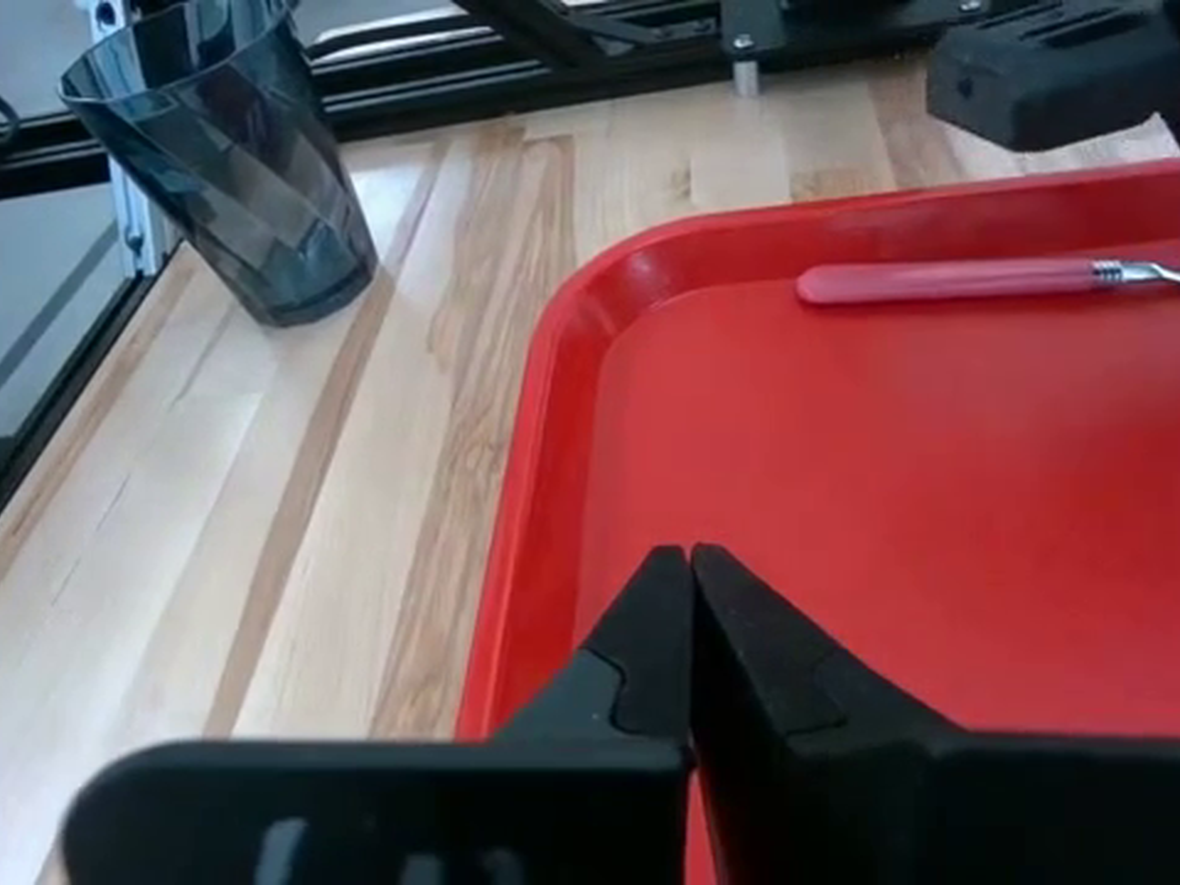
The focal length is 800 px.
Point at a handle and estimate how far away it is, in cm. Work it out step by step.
Pixel: (940, 281)
Opposite edges: (797, 286), (1097, 276)
Size in pixels = √((1097 - 797)² + (286 - 276)²) = 300 px
Physical size ≈ 9.9 cm
Distance from the camera = focal length × physical size / size in pixels = 800 × 9.9 / 300 = 26.4 cm
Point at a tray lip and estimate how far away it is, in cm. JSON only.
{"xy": [524, 458], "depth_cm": 24.2}
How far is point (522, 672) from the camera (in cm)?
20.1
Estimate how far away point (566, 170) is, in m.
0.395
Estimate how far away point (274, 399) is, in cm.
32.7
